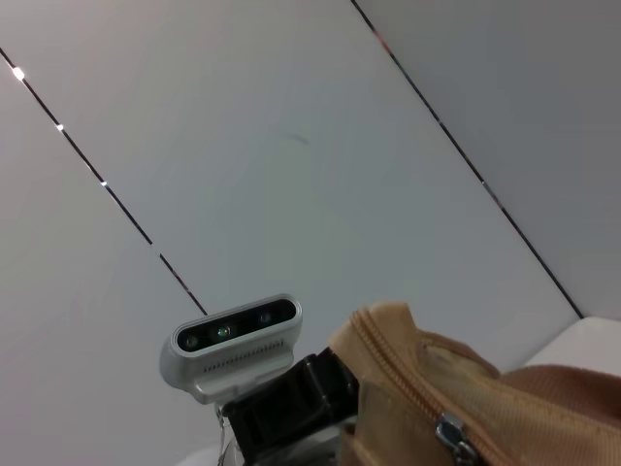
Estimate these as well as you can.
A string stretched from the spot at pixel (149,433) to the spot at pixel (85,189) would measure 32.2cm.
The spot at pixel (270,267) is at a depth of 77.3cm.
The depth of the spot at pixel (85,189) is 74.6cm.
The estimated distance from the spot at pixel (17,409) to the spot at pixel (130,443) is 14.5cm.
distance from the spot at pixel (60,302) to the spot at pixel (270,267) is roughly 26.6cm
